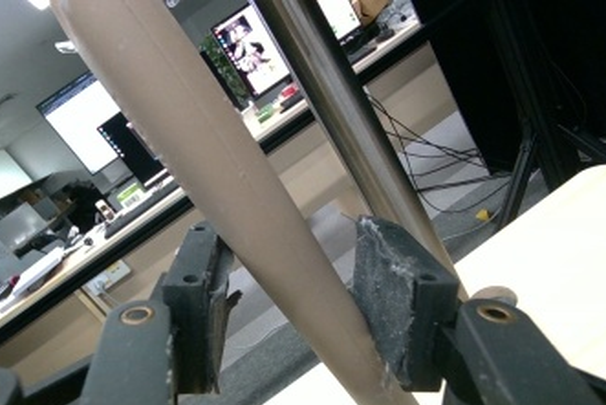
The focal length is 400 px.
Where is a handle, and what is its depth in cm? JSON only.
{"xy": [174, 110], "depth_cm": 7.4}
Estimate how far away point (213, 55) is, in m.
1.741
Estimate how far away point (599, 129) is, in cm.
119.6
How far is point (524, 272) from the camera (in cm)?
44.5
